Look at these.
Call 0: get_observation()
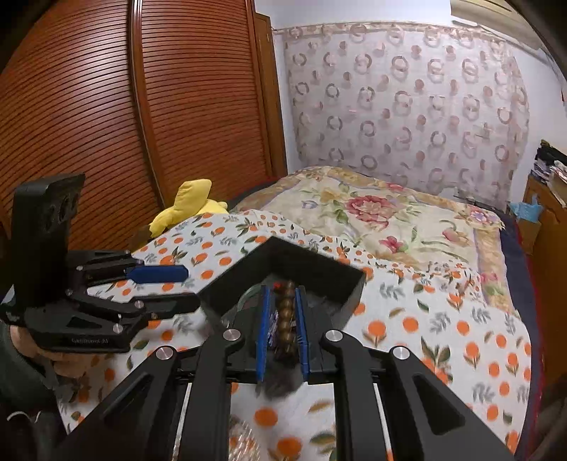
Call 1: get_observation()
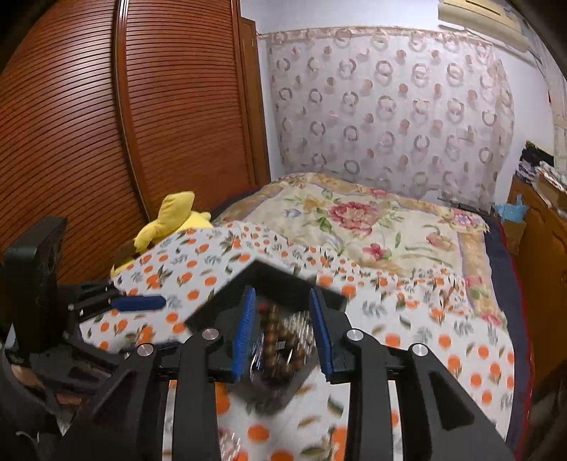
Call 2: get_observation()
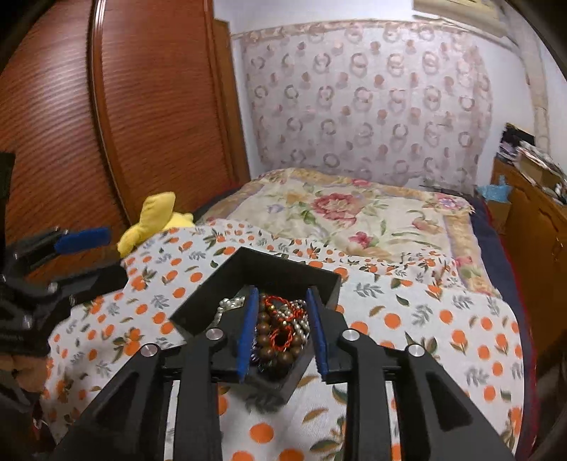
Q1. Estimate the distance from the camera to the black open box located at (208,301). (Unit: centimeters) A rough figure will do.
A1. The depth is 23 centimeters.

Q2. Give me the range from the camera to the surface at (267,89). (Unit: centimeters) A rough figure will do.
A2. Around 174 centimeters.

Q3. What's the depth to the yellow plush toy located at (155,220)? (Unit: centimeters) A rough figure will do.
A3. The camera is 56 centimeters from the yellow plush toy located at (155,220).

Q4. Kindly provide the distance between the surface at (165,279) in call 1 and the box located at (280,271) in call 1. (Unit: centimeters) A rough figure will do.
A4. I get 22 centimeters.

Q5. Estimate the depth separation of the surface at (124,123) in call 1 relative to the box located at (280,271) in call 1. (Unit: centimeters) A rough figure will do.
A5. By about 31 centimeters.

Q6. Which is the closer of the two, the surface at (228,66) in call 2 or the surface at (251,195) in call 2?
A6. It's the surface at (251,195) in call 2.

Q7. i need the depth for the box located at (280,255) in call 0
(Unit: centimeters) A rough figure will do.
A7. I'd say 28 centimeters.

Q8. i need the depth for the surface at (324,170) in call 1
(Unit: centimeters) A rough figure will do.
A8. Close to 207 centimeters.

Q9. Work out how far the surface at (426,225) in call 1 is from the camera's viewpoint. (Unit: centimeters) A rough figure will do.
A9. It's about 91 centimeters away.

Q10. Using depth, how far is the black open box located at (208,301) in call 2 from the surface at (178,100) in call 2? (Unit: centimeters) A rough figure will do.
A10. Roughly 102 centimeters.

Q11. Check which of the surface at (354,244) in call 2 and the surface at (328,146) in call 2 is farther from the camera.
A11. I think the surface at (328,146) in call 2.

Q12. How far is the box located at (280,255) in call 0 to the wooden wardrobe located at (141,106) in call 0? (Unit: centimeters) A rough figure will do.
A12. roughly 81 centimeters

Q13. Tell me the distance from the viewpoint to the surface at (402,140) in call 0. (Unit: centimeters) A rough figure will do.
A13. 154 centimeters, roughly.

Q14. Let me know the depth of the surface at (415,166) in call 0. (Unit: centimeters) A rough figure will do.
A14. Approximately 158 centimeters.

